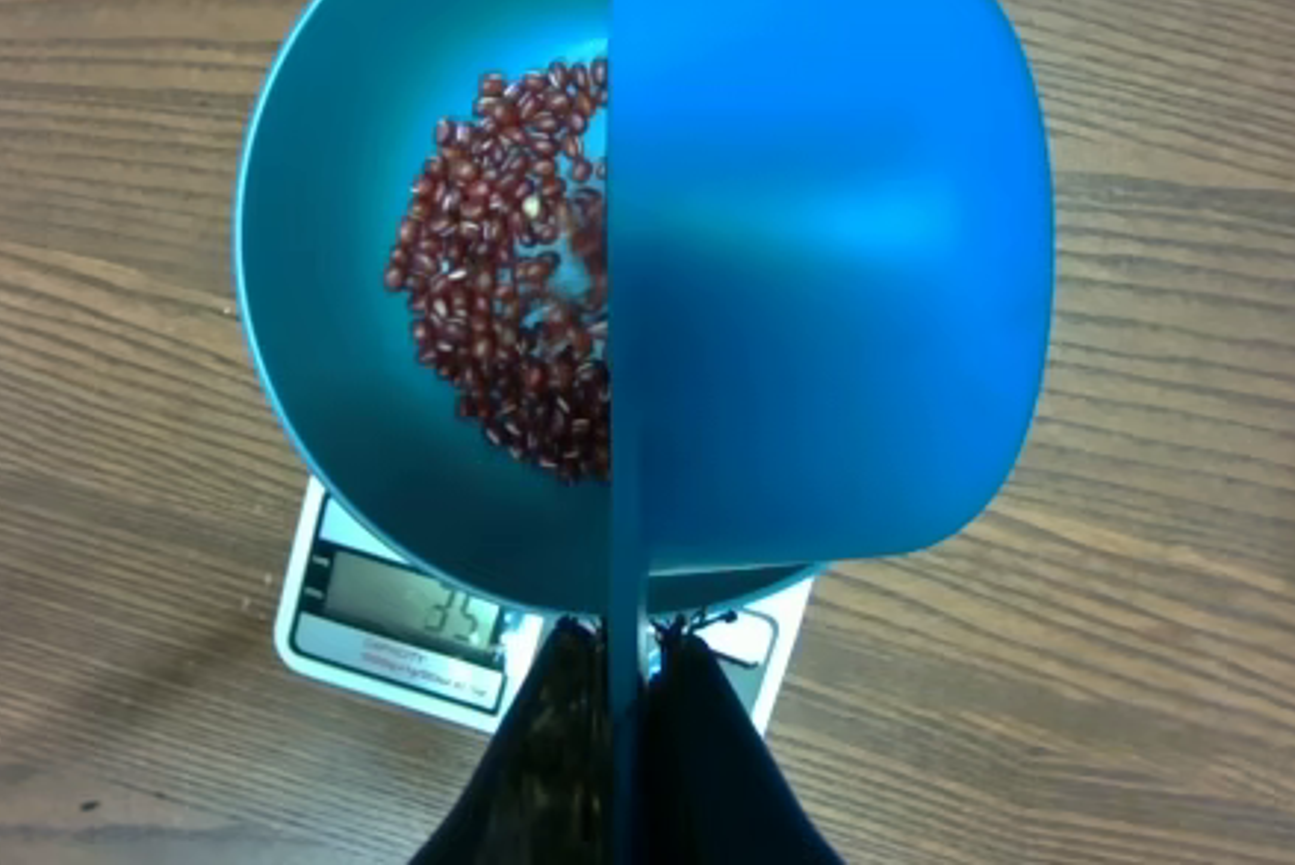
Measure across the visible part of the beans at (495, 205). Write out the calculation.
Real size ≈ 10.0 cm
Edge pixels: (494, 73), (498, 448)
Apparent size = √((498 - 494)² + (448 - 73)²) = 375 px
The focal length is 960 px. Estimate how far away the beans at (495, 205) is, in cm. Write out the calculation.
Distance from the camera = focal length · real size / apparent size = 960 · 10.0 / 375 = 25.6 cm
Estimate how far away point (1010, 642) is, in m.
0.301
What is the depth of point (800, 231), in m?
0.088
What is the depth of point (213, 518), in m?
0.306
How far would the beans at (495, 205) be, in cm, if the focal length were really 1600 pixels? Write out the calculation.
Distance from the camera = focal length · real size / apparent size = 1600 · 10.0 / 375 = 42.7 cm
